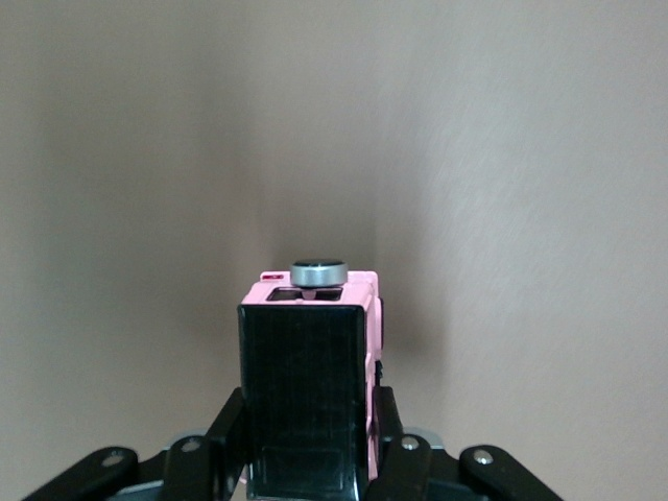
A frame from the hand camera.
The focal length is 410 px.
**Question:** I want to know how far the spot at pixel (271,70) is from the spot at pixel (132,333).
(A) 33 centimetres
(B) 16 centimetres
**Answer:** B

**Question:** Estimate how far from the lens the grey spare wheel at pixel (319,275) is.
(A) 13 centimetres
(B) 8 centimetres
**Answer:** A

**Question:** how far between the grey spare wheel at pixel (319,275) and the jeep at pixel (304,376)
Round it.
**Answer:** 3 centimetres.

